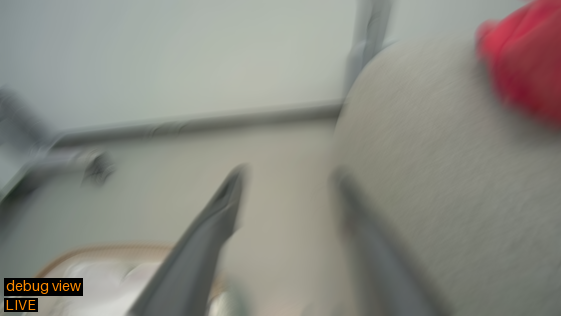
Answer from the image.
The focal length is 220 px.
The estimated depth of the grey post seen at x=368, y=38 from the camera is 51.4 cm.
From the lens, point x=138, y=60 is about 51.9 cm away.
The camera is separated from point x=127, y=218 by 52.1 cm.
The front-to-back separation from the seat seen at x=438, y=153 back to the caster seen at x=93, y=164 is 42.0 cm.
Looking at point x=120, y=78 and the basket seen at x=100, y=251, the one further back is point x=120, y=78.
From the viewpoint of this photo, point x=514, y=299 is 10.6 cm away.
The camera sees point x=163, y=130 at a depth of 74.8 cm.
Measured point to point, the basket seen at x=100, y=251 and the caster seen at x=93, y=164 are 39.1 cm apart.
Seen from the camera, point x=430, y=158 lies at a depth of 17.2 cm.
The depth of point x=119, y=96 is 58.4 cm.
